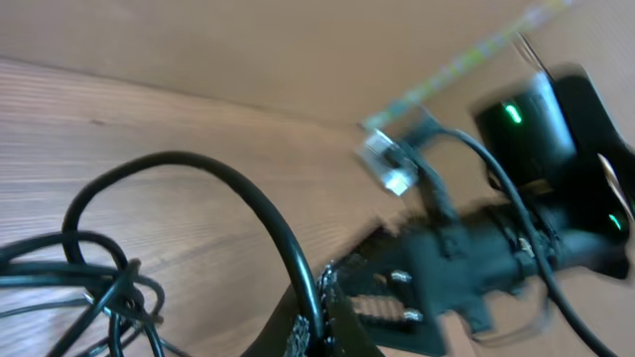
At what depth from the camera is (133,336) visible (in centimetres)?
32.8

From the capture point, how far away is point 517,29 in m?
0.740

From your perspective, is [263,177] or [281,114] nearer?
[263,177]

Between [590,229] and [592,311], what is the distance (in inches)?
25.92

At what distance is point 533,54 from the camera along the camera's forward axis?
72.4 cm

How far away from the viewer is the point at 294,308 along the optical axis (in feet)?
0.235

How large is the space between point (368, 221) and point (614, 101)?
1.810 feet

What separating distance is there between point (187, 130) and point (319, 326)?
491mm

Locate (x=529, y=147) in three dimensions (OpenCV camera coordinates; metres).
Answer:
(0.134, -0.020, 0.204)

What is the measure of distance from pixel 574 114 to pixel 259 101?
527mm

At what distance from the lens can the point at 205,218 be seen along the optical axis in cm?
45.5

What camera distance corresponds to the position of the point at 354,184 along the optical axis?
2.551 feet

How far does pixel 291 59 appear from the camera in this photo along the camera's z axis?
558 millimetres

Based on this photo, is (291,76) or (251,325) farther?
(291,76)

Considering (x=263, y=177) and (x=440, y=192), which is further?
(x=263, y=177)

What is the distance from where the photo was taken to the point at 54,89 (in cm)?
39.0

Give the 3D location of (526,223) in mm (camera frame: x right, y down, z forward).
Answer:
(128, 27, 197)
